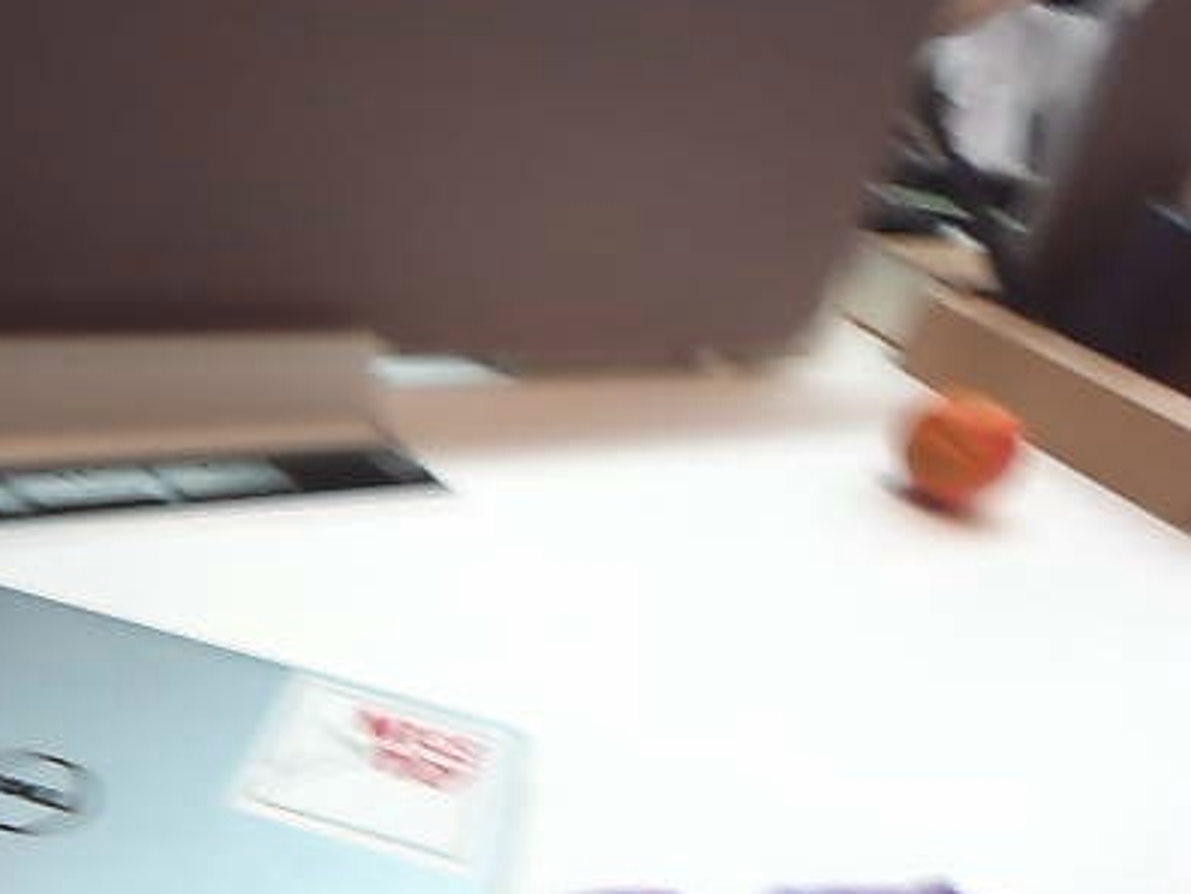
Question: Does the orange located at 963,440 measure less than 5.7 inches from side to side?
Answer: Yes

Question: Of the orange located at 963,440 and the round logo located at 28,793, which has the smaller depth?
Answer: Pretty sure it's the round logo.

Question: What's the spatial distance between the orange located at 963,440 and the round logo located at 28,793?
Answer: They're about 0.639 meters apart.

